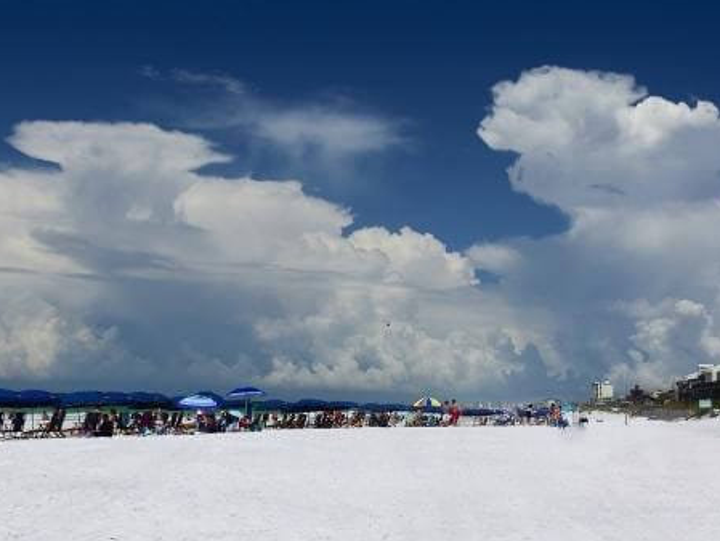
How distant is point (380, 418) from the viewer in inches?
2879

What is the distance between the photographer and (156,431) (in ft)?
154

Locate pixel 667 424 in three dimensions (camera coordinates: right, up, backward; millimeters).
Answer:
(22307, -11177, -69941)

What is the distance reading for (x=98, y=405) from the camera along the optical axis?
4538 centimetres

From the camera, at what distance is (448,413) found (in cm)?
7185

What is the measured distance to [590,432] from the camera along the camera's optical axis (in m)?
52.2

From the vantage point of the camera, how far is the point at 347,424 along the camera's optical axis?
64.8 meters

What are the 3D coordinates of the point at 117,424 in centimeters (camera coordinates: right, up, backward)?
(-1188, -758, -4797)

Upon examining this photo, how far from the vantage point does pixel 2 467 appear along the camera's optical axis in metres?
20.3

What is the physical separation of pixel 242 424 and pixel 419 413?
88.5 feet

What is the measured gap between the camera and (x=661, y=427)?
60196 millimetres

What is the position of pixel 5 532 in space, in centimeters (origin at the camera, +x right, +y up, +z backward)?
(-467, -345, -1288)

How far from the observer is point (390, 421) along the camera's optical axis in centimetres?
7572
